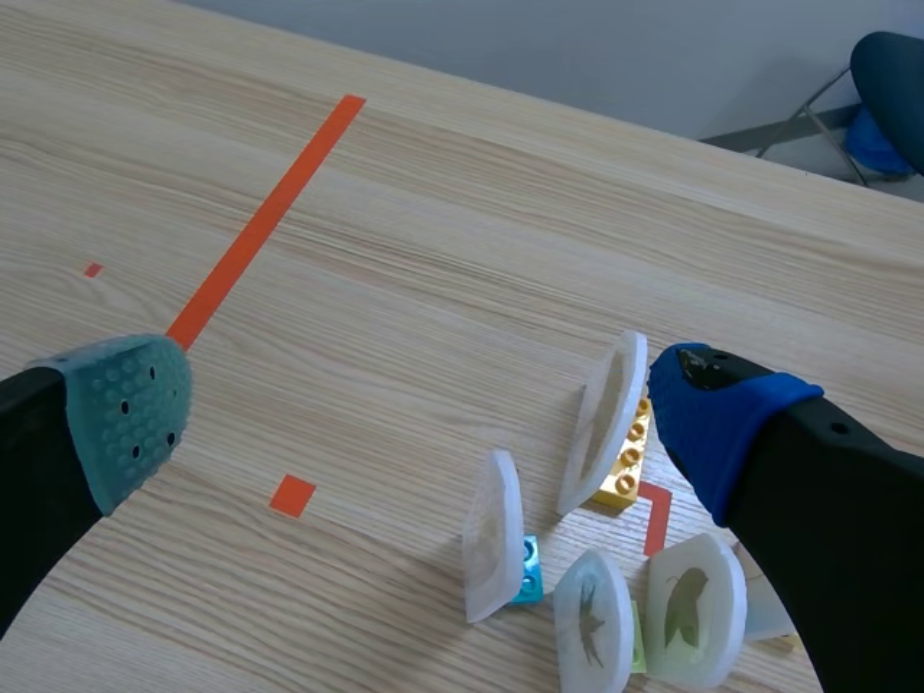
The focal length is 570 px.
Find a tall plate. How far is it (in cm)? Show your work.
Location: (611, 403)
Endpoints: (568, 512), (634, 332)
Size in the image = √((634 - 568)² + (512 - 332)²) = 192 px
True size ≈ 10.1 cm
Distance from the camera = focal length · true size / size in the image = 570 · 10.1 / 192 = 30.0 cm
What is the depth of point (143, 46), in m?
0.507
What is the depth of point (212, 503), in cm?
31.4
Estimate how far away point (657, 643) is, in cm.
27.4
